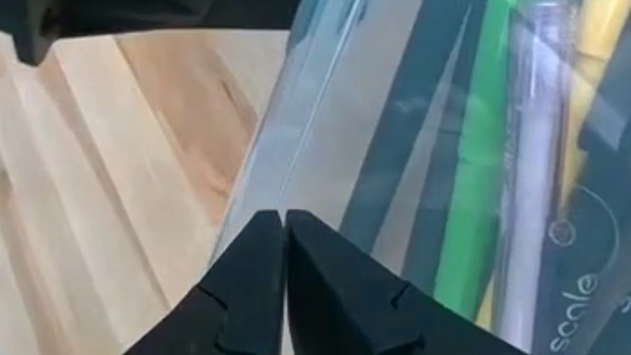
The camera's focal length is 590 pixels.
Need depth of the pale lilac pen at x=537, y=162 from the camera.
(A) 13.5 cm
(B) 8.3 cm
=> A
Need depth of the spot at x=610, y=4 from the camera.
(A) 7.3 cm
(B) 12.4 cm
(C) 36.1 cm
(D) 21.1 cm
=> B
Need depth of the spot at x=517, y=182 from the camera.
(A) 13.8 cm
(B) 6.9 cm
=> A
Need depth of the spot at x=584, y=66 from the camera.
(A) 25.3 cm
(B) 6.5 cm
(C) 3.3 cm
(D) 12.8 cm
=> D
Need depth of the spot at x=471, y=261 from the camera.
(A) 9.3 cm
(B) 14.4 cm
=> B
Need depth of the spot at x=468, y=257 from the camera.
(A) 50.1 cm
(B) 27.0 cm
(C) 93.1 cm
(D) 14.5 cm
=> D
